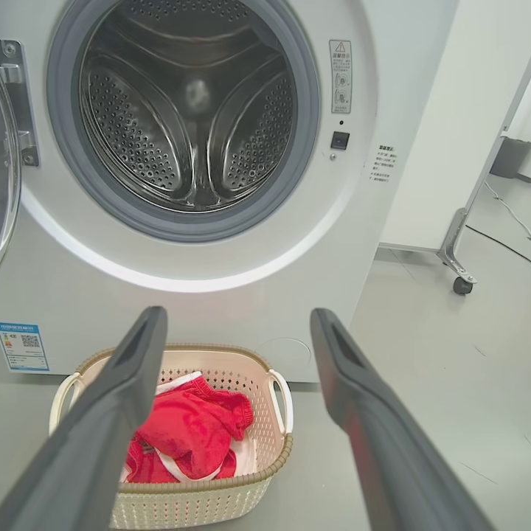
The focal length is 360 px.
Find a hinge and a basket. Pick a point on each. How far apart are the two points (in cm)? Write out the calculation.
Hinge: pixel (10, 63), depth ≈ 38.0 cm
Basket: pixel (154, 506), depth ≈ 40.6 cm
Offset across the image ≈ 52.0 cm
Depth offset = 40.6 - 38.0 = 2.6 cm
Distance = √(offset across the image² + depth offset²) = √(52.0² + 2.6²) = 52.1 cm
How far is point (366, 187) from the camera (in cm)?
48.0
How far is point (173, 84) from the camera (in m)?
0.686
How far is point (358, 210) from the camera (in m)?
0.499
